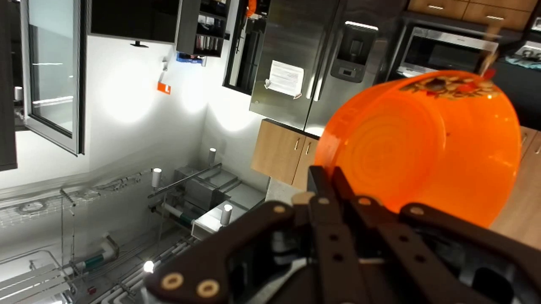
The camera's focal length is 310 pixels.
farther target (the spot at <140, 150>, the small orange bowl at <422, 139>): the spot at <140, 150>
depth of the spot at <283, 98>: 2.51 metres
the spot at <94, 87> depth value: 3.23 metres
